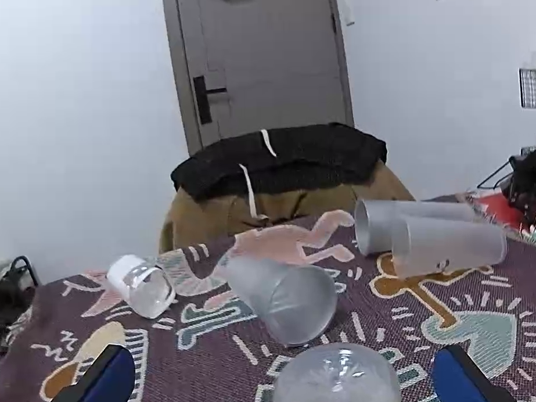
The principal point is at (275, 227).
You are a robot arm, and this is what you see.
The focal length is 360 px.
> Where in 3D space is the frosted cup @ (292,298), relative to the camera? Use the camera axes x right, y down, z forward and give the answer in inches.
0.5, 2.2, 13.9
